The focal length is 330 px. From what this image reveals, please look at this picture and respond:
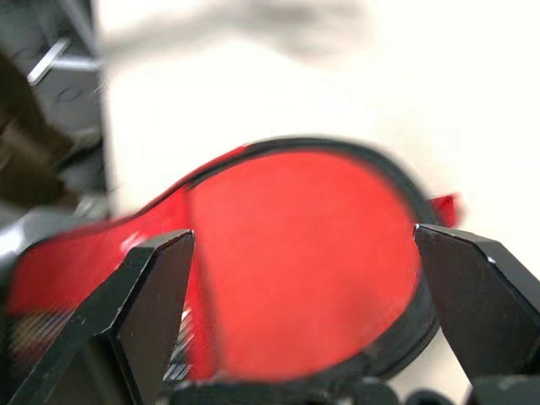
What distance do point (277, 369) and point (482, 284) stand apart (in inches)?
5.29

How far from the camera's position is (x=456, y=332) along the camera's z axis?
0.267 feet

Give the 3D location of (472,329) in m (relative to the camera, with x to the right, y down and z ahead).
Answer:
(0.047, 0.029, 0.075)

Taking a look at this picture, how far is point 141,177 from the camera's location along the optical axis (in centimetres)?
25.6

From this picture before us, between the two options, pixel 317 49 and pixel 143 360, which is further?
pixel 317 49

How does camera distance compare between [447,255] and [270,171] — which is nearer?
[447,255]

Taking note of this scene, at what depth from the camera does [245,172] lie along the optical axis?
24.0 cm

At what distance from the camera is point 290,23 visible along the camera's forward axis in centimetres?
33.6

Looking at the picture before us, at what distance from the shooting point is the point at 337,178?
22.8 cm

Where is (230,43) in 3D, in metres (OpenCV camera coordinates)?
(-0.035, -0.157, 0.327)

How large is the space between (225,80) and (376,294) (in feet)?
0.729

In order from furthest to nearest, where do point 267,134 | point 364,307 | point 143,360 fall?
point 267,134 → point 364,307 → point 143,360

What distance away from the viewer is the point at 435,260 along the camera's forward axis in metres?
0.092

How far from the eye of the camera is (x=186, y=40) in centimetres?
33.5

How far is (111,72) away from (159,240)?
0.298 meters

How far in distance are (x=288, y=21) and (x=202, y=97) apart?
12.8 centimetres

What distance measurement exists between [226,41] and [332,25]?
0.347 ft

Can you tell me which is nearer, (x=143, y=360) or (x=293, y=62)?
(x=143, y=360)

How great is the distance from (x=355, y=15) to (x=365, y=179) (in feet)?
0.674

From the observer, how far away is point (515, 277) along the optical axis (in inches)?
2.60

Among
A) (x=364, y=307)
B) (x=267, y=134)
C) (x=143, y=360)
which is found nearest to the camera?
(x=143, y=360)

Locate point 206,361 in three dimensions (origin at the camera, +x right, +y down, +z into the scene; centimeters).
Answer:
(-3.3, 8.7, 18.2)

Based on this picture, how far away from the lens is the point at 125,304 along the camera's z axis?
6.2 cm
